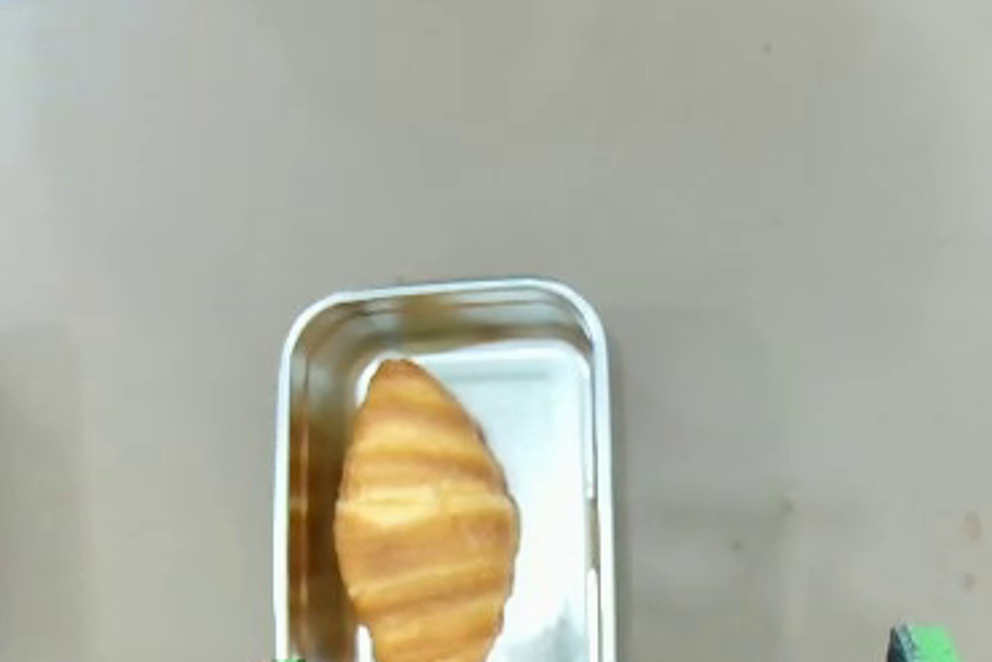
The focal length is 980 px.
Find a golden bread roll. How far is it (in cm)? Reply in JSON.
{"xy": [424, 515], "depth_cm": 35.7}
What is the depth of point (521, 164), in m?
0.423
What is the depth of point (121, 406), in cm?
43.2
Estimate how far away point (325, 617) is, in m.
0.372
